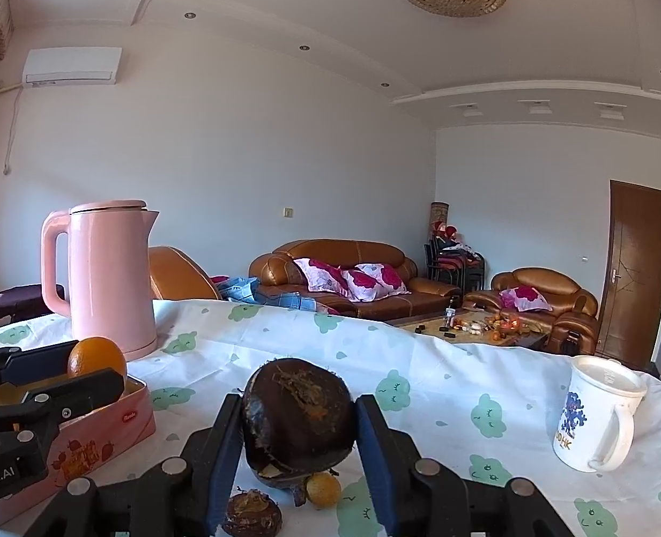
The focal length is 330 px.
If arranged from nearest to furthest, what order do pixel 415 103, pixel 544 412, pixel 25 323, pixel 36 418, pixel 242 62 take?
pixel 36 418
pixel 544 412
pixel 25 323
pixel 242 62
pixel 415 103

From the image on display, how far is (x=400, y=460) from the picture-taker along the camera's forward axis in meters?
0.07

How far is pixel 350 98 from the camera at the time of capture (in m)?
3.48

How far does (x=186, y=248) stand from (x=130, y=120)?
3.911ft

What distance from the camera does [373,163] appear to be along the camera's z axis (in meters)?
3.80

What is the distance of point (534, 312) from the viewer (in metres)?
2.81

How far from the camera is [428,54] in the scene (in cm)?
276.9

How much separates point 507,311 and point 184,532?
10.650ft

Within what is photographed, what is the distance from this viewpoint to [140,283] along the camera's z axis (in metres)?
0.41

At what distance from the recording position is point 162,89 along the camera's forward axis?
2170 millimetres

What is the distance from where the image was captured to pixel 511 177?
3.80 meters

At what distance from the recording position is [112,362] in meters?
0.14

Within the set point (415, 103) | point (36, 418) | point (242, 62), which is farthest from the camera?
point (415, 103)

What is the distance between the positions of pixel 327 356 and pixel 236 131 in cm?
273.5

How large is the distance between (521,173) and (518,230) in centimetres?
77.4

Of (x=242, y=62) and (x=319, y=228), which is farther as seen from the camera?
(x=319, y=228)

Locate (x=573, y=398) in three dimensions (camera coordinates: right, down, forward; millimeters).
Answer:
(242, 112, 238)

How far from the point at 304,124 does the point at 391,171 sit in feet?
4.48

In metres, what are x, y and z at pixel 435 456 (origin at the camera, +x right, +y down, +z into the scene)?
(0.100, 0.164, 0.251)

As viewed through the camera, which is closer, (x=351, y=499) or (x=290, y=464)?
(x=290, y=464)

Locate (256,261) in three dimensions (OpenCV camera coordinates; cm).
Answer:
(-64.4, -7.0, 284.2)

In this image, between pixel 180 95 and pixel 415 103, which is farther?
pixel 415 103

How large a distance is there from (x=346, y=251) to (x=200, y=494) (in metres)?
3.23
